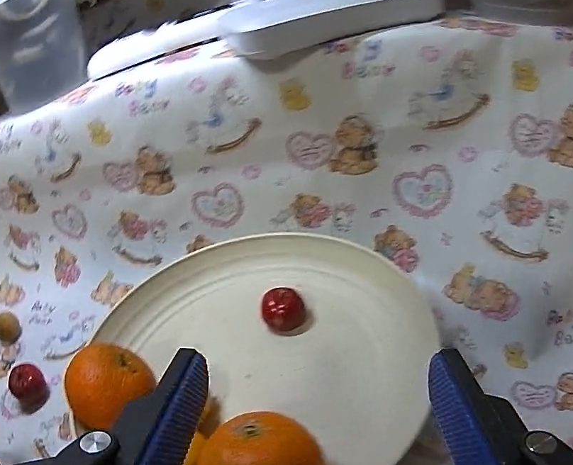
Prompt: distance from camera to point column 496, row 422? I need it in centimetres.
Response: 7.6

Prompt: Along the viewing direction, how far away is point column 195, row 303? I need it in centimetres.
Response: 27.3

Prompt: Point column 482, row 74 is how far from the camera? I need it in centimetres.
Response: 20.7

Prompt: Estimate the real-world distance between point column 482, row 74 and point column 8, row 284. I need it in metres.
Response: 0.417

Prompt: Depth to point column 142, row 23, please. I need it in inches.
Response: 13.0

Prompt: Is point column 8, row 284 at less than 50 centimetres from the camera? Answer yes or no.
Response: Yes.

